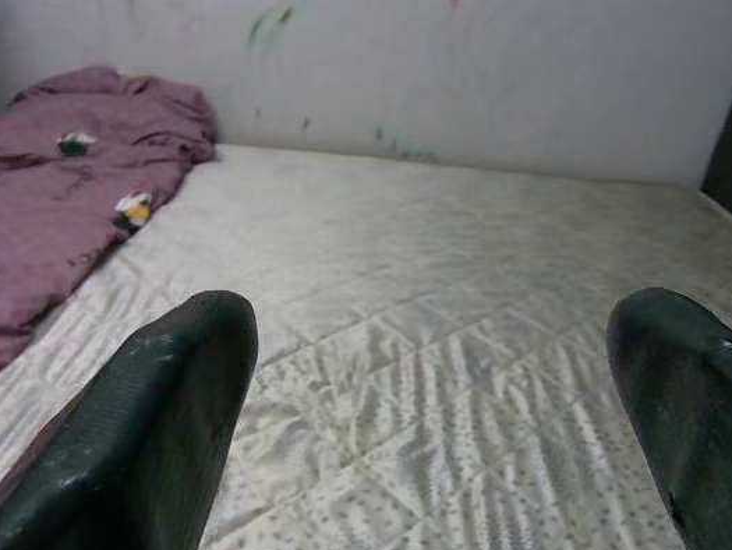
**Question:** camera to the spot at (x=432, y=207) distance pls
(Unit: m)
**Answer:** ~1.146 m

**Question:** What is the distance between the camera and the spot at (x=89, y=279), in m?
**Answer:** ~0.834 m

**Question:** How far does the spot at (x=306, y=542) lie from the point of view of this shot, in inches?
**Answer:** ~19.5 in

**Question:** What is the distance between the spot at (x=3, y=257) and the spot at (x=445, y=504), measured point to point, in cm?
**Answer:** ~69.9 cm

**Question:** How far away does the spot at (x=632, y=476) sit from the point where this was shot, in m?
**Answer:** ~0.577 m

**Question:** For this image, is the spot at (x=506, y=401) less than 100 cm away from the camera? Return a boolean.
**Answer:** true

